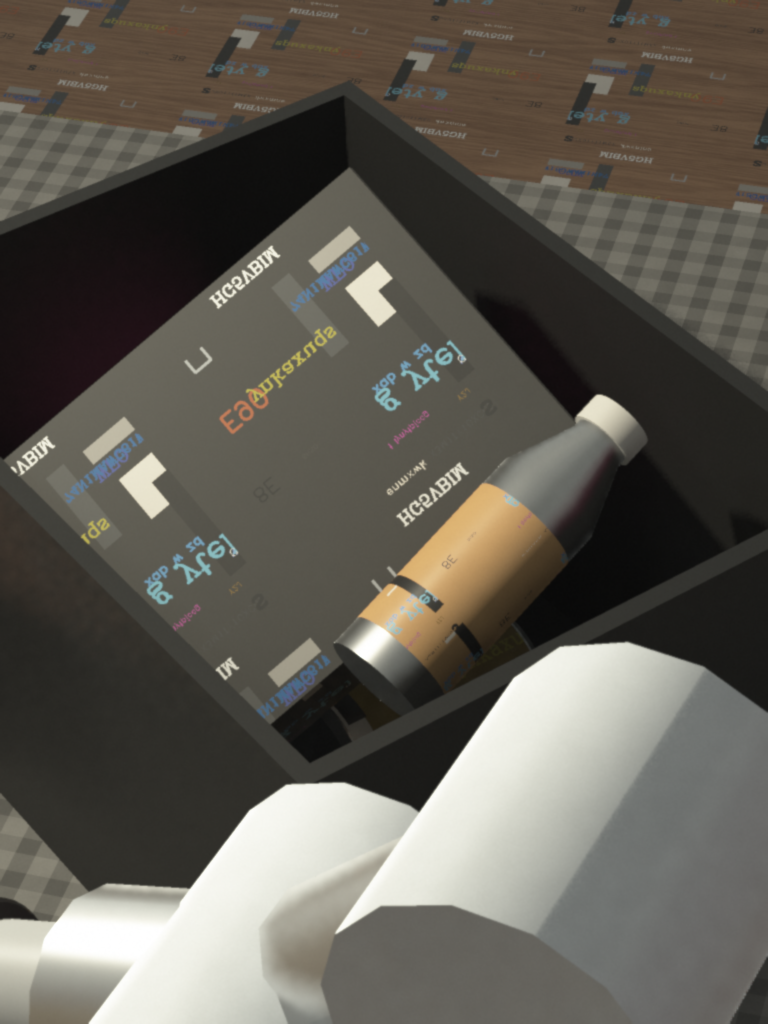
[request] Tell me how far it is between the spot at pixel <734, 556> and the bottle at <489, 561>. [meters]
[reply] About 0.10 m.
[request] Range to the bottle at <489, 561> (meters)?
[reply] About 1.36 m.
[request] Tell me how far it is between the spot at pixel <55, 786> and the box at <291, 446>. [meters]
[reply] About 0.19 m.
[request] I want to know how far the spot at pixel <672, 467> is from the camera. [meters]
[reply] About 1.49 m.
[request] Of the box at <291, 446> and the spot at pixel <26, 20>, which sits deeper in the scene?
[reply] The spot at pixel <26, 20>.
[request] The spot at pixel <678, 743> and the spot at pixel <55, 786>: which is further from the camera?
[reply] The spot at pixel <55, 786>.
